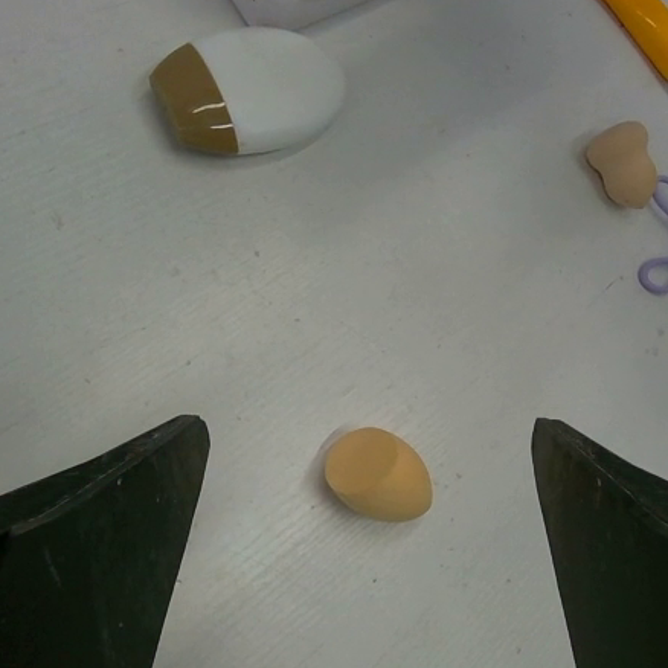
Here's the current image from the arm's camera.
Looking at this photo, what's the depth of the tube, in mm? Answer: 436
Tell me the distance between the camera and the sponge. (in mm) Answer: 271
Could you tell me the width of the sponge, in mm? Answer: 54
